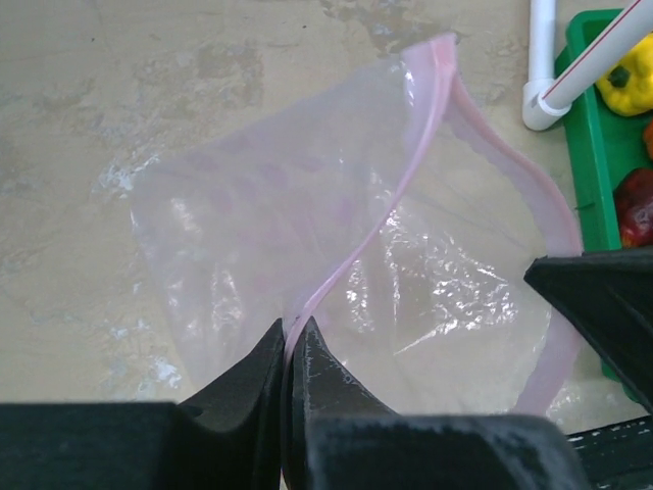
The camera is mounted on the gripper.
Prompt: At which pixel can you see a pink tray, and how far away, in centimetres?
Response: Not in frame

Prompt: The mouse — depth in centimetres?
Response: No mouse in view

